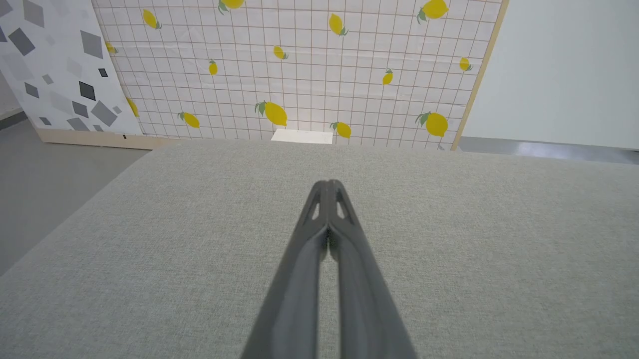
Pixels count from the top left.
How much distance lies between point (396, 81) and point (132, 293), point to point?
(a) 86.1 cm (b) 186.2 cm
a

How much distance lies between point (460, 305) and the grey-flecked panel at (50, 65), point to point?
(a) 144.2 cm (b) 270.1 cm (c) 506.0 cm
a

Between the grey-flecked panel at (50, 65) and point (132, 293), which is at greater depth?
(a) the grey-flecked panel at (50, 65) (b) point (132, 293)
a

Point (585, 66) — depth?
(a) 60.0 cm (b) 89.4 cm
b

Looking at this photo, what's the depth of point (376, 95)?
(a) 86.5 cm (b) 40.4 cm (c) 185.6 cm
a

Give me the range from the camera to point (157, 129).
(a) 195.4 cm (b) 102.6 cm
b

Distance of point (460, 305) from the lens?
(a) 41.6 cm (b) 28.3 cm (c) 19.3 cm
c

